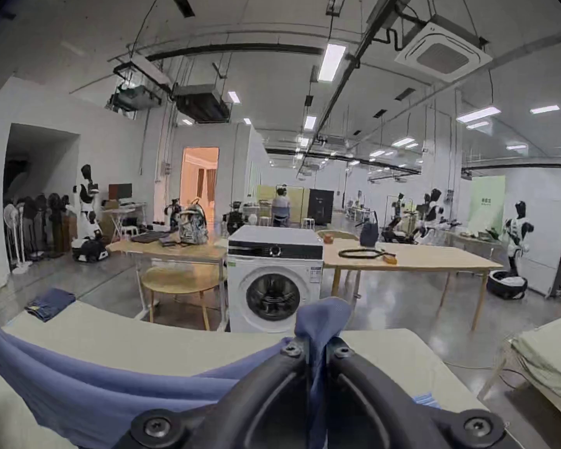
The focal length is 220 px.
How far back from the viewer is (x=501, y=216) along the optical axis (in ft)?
9.069

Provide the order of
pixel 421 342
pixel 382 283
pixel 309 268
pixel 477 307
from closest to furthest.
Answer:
1. pixel 421 342
2. pixel 309 268
3. pixel 477 307
4. pixel 382 283

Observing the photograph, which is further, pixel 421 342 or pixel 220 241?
pixel 220 241

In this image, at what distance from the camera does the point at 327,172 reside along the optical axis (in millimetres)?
8195

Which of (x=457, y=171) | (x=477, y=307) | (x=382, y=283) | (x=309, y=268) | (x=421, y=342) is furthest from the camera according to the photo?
(x=457, y=171)

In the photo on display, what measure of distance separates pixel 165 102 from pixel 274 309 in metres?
6.348

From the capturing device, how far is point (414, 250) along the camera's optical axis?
1.741 m

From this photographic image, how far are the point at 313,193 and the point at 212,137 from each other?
4.028 metres

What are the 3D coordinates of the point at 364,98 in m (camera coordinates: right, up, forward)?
(2.970, 4.868, 7.110)

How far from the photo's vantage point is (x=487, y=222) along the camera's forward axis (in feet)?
10.338

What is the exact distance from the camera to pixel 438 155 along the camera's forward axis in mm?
5073

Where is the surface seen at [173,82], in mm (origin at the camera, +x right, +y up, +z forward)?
(-2948, 3742, 4707)

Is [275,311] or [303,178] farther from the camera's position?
[303,178]

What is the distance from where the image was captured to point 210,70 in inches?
241.97

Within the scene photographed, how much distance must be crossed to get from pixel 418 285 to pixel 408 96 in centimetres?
681.1

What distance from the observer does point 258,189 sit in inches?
309.39

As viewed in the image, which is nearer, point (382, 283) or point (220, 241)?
point (220, 241)

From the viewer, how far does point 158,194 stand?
560.7 cm

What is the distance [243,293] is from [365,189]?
7762mm

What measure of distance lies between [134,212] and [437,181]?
8170 mm

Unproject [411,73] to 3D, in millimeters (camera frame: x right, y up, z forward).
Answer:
(3509, 4526, 4653)

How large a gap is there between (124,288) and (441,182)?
290.94 inches

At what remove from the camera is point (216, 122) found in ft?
19.498
